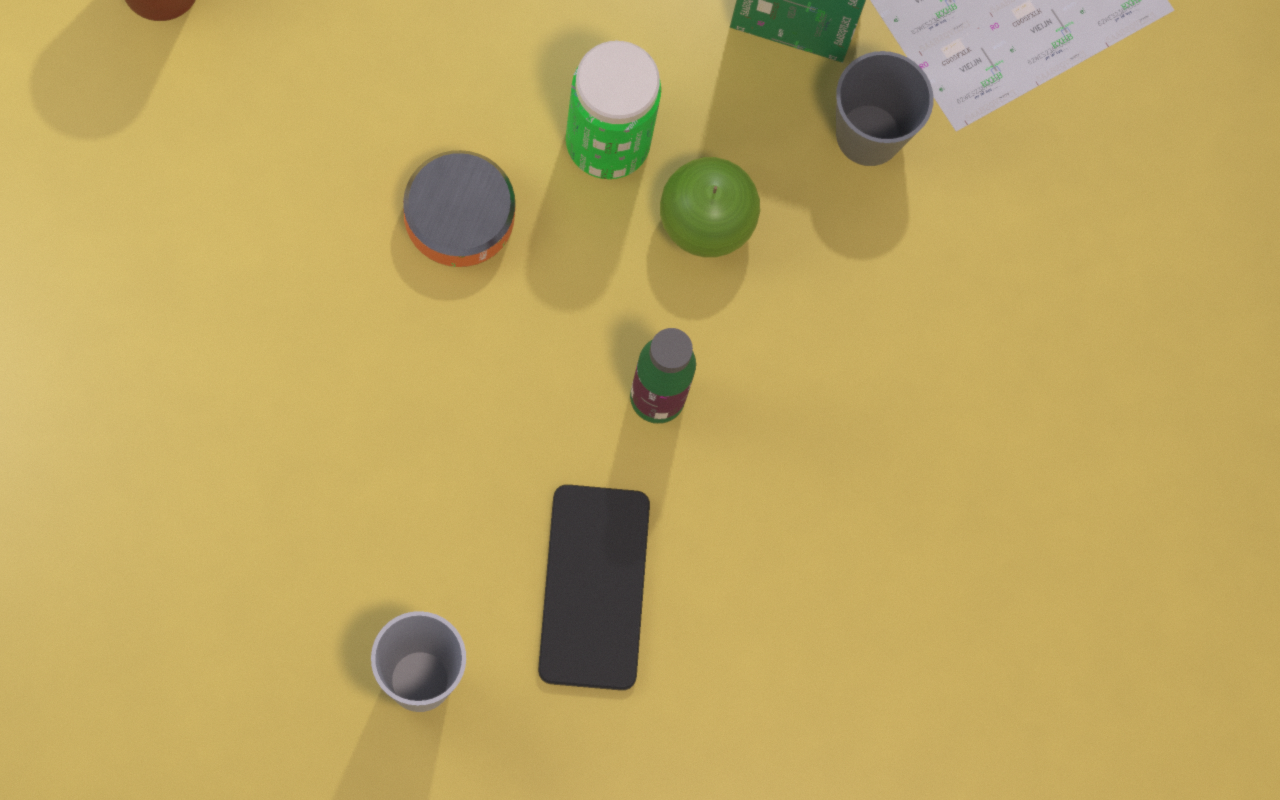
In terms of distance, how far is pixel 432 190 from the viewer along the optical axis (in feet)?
6.756

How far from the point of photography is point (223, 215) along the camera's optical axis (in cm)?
207.9

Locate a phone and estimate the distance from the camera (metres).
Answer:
(594, 587), 2.015 metres

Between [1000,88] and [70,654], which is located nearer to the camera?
[70,654]

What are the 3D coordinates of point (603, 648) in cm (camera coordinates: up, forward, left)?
(-18.3, 200.4, 2.7)

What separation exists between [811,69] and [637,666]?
0.497 m

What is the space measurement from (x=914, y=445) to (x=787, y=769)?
267 millimetres

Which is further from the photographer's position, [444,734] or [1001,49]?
[1001,49]

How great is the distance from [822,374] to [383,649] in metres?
0.406

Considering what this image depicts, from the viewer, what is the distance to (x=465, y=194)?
206.0cm

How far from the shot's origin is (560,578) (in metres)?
2.015

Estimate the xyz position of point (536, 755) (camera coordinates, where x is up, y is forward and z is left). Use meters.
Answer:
(-0.260, 1.988, 0.076)

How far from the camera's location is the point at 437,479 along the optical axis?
6.683ft

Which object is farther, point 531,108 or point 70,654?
point 531,108

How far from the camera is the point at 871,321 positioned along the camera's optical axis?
2.093m

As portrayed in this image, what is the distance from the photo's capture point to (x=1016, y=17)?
7.111 feet

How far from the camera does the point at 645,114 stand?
200.2 centimetres

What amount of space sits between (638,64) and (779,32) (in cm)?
17.8
